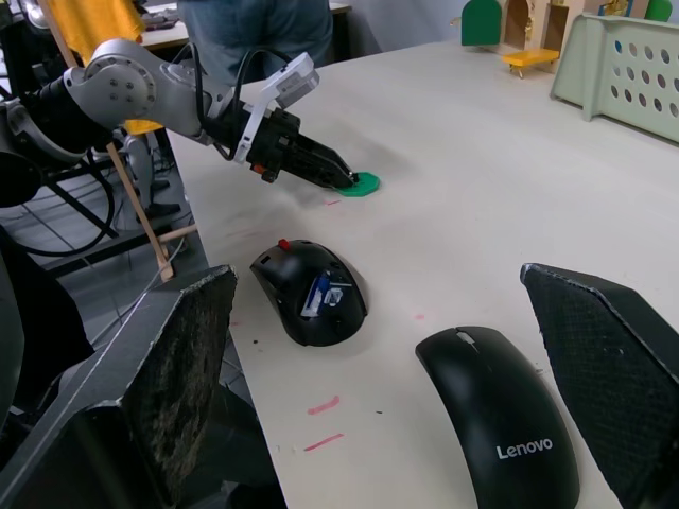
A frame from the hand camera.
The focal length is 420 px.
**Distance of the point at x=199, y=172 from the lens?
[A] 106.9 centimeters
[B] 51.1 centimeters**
B

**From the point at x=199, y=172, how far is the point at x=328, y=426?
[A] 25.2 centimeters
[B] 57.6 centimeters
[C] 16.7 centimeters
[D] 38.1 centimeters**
D

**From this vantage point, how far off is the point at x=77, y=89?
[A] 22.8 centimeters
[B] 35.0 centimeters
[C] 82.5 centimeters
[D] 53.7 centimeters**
B

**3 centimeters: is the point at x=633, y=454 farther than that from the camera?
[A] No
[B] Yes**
B

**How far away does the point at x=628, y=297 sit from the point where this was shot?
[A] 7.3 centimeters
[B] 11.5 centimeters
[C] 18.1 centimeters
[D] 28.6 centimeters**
A

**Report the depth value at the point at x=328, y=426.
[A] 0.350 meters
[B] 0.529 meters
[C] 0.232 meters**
C

